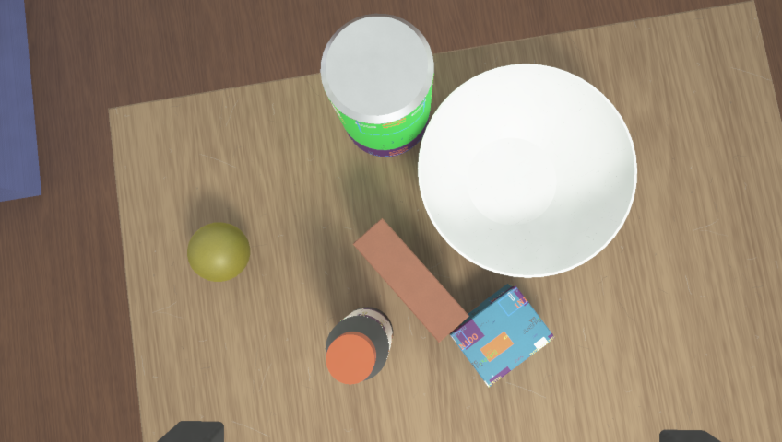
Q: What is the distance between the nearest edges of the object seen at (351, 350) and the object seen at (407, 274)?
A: Approx. 23mm
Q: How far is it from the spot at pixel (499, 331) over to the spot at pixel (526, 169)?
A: Approx. 136mm
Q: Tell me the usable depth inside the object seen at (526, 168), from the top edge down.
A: Approx. 55mm
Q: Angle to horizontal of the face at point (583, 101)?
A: Approx. 68°
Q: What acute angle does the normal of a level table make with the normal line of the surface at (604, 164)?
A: Approx. 55°
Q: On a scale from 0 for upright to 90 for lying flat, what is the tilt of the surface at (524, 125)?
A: Approx. 55°
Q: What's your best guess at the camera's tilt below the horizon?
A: Approx. 85°
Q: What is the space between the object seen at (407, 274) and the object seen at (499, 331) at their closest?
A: Approx. 6mm
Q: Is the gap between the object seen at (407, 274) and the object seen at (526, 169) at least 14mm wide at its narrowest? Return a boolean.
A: True
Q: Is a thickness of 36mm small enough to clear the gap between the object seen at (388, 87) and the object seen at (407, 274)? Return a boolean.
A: True
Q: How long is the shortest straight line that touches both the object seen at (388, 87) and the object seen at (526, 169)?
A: Approx. 5mm
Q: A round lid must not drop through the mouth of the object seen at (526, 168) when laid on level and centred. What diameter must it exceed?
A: Approx. 154mm
